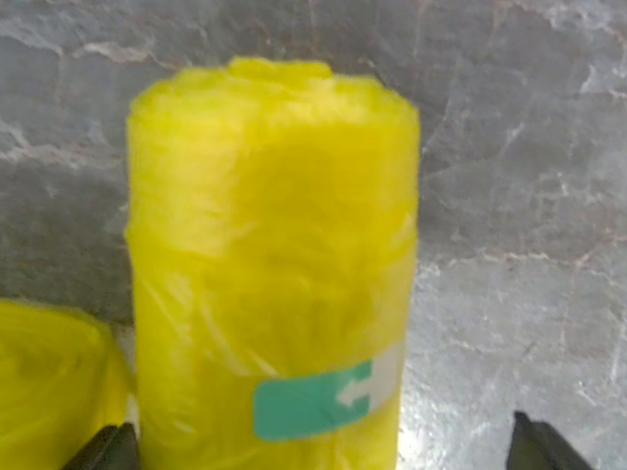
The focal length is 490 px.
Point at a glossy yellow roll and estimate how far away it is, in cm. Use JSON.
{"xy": [288, 435], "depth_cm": 8.0}
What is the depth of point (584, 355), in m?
0.142
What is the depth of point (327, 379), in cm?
8.0
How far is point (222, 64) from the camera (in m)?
0.108
